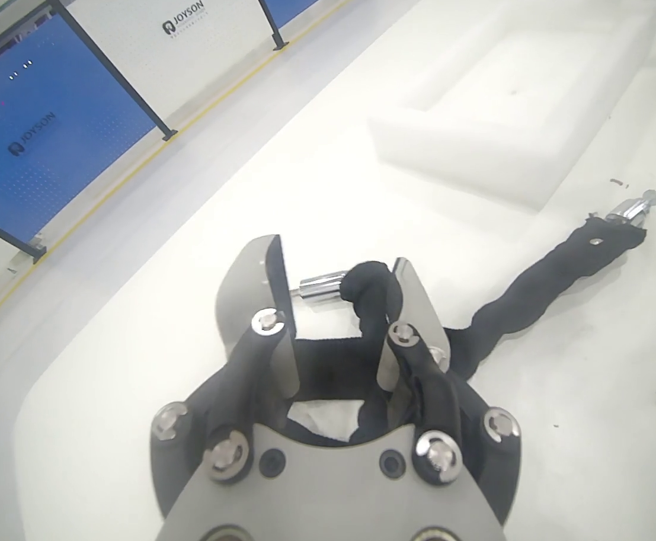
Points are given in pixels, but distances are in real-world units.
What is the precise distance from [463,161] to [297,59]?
286.7 centimetres

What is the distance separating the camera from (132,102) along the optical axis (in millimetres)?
2235

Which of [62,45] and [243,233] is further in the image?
[62,45]

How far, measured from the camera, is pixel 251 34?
8.484ft

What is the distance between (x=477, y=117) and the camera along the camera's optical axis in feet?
0.800

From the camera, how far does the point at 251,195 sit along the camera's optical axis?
33.4 centimetres

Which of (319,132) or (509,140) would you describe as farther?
(319,132)

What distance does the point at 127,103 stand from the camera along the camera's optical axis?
2.221m

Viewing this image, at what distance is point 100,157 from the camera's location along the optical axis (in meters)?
2.267

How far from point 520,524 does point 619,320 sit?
0.368 feet

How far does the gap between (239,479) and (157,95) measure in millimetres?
3107

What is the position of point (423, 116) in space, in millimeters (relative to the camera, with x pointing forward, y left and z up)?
(221, -77, 124)

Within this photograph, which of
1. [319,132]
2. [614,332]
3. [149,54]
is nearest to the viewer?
[614,332]

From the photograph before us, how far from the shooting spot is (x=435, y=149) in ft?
0.723

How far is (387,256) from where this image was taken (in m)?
0.218

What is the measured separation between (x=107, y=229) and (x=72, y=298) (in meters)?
0.552

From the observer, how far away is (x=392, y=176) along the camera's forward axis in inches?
10.37

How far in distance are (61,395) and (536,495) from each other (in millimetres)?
397

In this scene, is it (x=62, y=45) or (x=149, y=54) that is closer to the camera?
(x=62, y=45)

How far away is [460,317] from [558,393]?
60 millimetres

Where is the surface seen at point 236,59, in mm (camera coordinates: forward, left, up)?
(2609, 876, 2003)

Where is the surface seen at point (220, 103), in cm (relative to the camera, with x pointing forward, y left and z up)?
(247.6, 95.6, 148.0)

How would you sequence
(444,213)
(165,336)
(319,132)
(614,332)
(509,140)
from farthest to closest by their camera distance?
1. (319,132)
2. (165,336)
3. (444,213)
4. (509,140)
5. (614,332)
